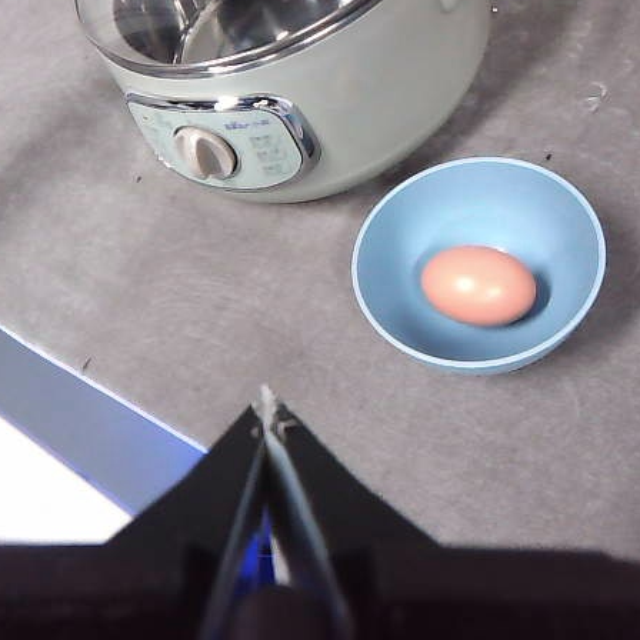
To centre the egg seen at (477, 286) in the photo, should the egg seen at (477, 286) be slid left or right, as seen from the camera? Left
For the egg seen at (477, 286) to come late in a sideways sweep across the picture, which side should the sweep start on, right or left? Left
